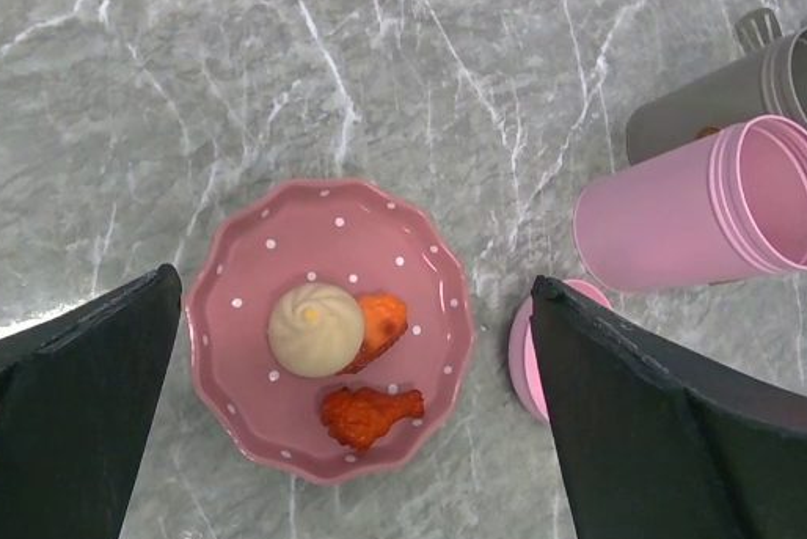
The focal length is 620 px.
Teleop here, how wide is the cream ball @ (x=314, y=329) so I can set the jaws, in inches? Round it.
The cream ball @ (x=314, y=329): about 2 inches.

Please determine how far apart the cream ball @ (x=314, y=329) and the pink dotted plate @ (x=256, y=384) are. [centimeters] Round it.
Close to 6 centimeters.

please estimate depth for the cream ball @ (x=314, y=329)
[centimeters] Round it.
Roughly 36 centimeters.

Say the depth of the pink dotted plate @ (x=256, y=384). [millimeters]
The depth is 386 millimeters.

